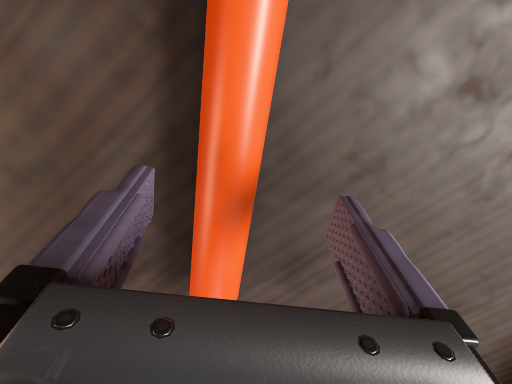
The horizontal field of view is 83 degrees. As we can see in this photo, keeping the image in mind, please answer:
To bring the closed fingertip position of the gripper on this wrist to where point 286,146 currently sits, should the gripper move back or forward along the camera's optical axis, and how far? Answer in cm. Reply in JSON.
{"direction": "forward", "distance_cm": 4.8}

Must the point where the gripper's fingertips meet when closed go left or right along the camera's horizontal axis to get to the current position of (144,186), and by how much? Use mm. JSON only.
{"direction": "left", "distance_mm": 44}

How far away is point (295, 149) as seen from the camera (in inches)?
7.98

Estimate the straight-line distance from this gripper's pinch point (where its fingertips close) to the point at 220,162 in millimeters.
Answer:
29

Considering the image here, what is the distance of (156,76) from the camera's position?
177 millimetres

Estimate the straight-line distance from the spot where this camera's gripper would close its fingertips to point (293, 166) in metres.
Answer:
0.069

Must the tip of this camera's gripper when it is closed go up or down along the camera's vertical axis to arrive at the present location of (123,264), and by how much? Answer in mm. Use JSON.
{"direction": "down", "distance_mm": 21}

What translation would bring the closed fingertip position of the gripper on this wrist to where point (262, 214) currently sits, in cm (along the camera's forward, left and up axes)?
(7.4, -1.1, -1.1)

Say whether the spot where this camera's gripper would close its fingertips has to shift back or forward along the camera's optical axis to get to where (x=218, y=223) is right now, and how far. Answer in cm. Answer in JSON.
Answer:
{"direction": "forward", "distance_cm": 2.9}

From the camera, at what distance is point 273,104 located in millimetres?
188

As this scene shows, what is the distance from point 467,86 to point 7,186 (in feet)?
1.063

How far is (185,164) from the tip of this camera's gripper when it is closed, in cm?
7.3

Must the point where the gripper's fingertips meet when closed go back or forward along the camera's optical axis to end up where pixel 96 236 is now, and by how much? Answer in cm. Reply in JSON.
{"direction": "back", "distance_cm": 6.3}

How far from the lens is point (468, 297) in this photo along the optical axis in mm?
282

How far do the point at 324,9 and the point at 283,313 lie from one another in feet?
0.551

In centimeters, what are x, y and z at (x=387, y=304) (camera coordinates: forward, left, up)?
(9.9, -4.5, -3.9)

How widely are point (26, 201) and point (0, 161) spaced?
32mm

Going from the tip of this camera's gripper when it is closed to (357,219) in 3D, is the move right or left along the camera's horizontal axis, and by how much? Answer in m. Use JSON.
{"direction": "right", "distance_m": 0.052}

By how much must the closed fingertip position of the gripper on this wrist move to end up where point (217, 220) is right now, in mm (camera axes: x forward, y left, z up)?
(28, 19, -11)

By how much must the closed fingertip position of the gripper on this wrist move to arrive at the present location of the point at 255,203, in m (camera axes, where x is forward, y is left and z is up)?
(0.069, -0.005, -0.002)
